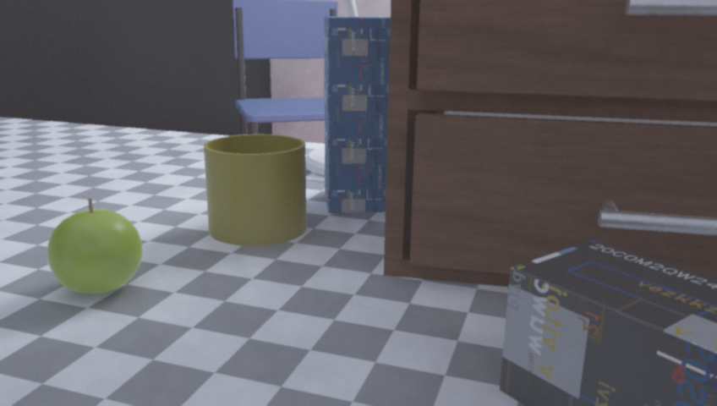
closer to camera: the point at x=308, y=177 or the box seen at x=356, y=112? The box seen at x=356, y=112.
Pick the nearer of the point at x=337, y=181 and the mug seen at x=255, y=189. The mug seen at x=255, y=189.
Report the depth value at the point at x=706, y=310. Approximately 27.6 centimeters.
Calculate the distance from the box seen at x=356, y=112 to the mug seen at x=255, y=189. Approximately 13.8 centimeters.
Give the depth of the point at x=605, y=405 relative to the camera. Approximately 28.8 centimeters.
please estimate depth for the point at x=539, y=147 Approximately 42.6 centimeters.
